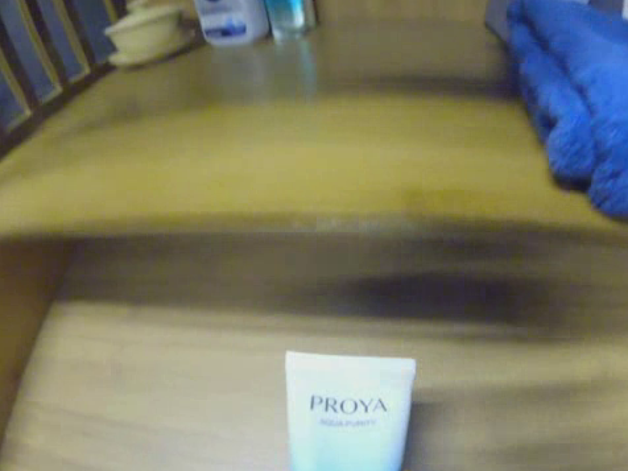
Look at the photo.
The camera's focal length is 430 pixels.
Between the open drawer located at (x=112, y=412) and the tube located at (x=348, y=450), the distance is 196 millimetres.
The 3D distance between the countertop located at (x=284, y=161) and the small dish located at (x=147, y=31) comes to 285 millimetres.
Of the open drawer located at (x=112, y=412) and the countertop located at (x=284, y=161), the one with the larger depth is the open drawer.
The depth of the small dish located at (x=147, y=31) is 347 millimetres.
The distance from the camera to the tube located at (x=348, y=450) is 116 millimetres.
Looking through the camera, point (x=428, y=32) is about 354 millimetres away.
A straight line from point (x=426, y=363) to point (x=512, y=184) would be 130 millimetres long.
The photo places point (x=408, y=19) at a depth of 400 millimetres.
